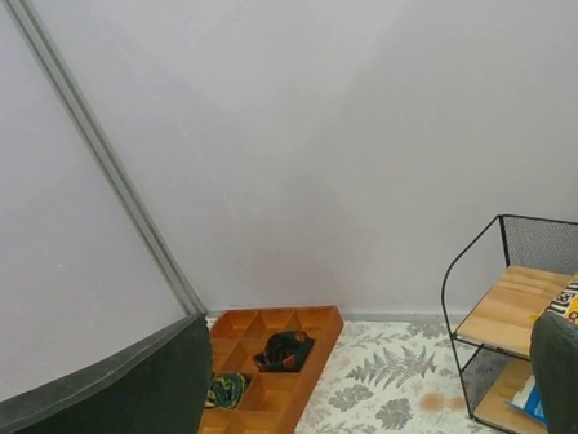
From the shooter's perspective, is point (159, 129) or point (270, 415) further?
point (159, 129)

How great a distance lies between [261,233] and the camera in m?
1.086

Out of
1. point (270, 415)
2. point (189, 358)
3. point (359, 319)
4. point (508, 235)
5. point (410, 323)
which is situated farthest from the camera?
point (359, 319)

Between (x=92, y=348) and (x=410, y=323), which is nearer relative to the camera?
(x=410, y=323)

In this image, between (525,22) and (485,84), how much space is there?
93mm

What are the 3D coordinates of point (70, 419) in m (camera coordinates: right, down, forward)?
(-0.032, 0.030, 0.085)

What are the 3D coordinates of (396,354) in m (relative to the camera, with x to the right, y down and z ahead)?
(0.185, 0.236, 0.929)

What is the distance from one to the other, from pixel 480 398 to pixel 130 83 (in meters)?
0.779

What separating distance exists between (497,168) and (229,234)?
55.0cm

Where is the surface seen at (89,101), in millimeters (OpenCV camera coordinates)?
(-357, -208, 1098)

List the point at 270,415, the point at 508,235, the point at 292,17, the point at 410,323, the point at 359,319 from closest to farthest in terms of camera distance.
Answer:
1. the point at 508,235
2. the point at 292,17
3. the point at 270,415
4. the point at 410,323
5. the point at 359,319

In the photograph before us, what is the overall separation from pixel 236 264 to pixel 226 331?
138mm

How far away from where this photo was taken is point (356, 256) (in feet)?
3.307

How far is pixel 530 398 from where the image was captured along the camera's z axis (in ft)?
2.314

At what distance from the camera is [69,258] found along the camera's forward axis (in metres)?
1.082

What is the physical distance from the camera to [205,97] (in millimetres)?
970

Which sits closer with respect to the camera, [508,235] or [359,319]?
[508,235]

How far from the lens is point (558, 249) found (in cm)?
68.2

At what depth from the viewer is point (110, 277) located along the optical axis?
45.24 inches

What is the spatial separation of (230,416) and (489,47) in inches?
26.58

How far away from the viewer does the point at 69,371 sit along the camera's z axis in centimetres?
106.1

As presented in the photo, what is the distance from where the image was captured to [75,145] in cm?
111.3

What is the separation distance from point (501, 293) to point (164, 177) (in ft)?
2.238
